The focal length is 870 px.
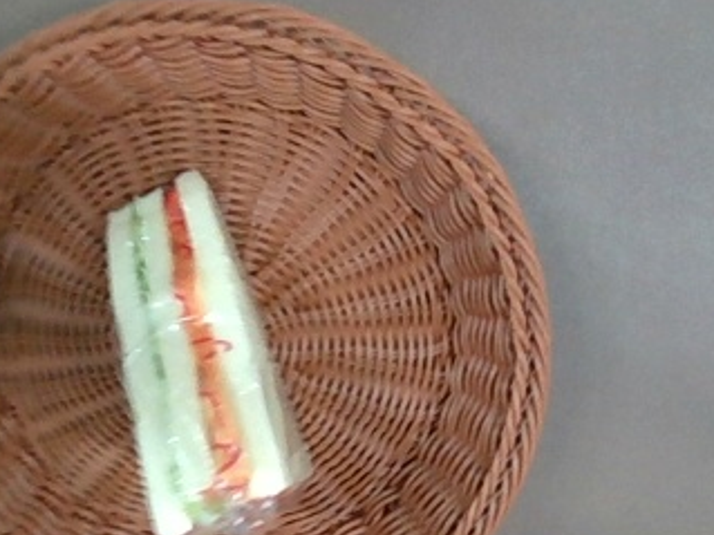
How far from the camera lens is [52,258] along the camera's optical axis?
0.394 m

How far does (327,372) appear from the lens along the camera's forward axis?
0.403 m

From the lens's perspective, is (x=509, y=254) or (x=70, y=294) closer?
(x=509, y=254)

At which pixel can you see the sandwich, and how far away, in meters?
(200, 363), 0.322 meters

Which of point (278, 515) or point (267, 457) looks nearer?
point (267, 457)

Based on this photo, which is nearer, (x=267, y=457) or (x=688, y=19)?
(x=267, y=457)

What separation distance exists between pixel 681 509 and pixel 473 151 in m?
0.223

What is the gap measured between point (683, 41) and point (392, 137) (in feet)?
0.471

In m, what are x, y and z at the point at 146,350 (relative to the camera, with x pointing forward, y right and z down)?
(0.328, -0.080, 0.032)

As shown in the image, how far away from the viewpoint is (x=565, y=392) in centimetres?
42.3

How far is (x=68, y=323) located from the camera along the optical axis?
0.399 m

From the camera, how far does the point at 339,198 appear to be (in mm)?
390

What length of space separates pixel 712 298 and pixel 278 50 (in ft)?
0.772

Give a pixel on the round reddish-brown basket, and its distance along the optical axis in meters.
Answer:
[444,453], 0.399 meters

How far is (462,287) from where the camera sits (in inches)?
15.43

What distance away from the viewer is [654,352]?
0.421m

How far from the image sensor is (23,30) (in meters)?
0.394

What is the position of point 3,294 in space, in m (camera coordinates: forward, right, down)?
(0.398, -0.164, 0.013)

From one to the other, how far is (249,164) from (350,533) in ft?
0.598
